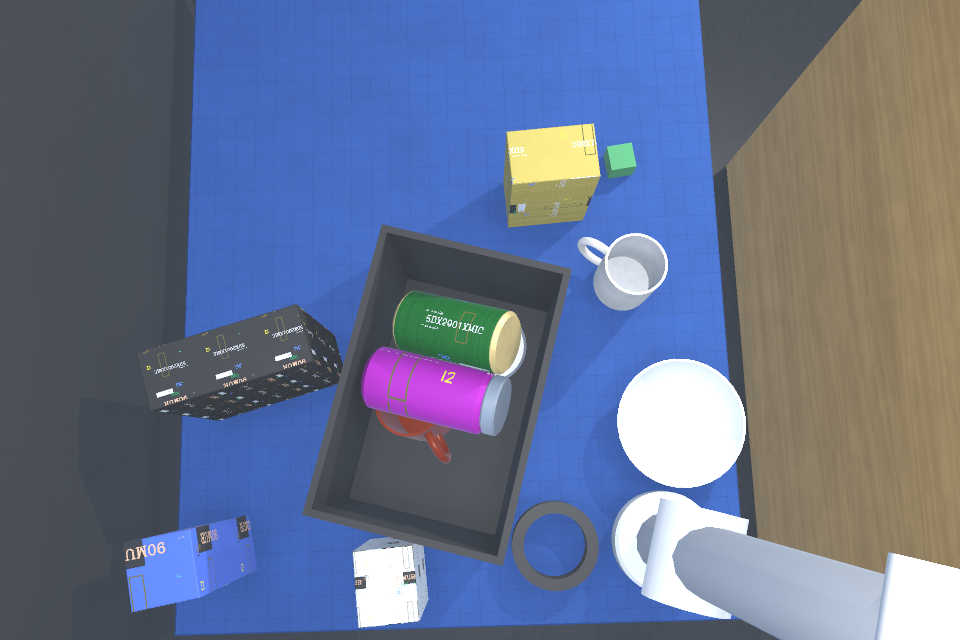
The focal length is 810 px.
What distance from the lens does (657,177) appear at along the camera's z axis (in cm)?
106.7

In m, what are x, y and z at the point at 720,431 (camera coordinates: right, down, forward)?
(0.297, 0.138, 0.999)

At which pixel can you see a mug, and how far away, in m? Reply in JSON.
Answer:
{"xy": [627, 269], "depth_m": 1.043}

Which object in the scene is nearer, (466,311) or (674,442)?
(466,311)

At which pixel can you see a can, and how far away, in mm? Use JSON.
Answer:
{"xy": [457, 331], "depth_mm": 807}

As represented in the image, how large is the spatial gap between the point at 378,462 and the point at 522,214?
0.356 m

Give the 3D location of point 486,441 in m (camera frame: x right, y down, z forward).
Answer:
(0.008, 0.151, 1.009)

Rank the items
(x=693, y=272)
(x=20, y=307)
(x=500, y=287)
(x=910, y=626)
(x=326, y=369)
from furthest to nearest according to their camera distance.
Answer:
(x=693, y=272) > (x=500, y=287) > (x=326, y=369) > (x=20, y=307) > (x=910, y=626)

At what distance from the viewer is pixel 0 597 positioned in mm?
689

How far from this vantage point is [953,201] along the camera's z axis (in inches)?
40.46

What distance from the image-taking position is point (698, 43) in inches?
43.26

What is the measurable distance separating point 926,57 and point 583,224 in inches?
20.20

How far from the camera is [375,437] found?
1.010 meters

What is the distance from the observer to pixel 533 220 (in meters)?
1.036

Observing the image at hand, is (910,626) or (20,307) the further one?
(20,307)

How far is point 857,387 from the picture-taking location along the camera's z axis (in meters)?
1.308

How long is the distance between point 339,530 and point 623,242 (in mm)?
494

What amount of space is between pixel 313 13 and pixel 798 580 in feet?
3.046

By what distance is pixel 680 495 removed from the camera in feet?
3.173
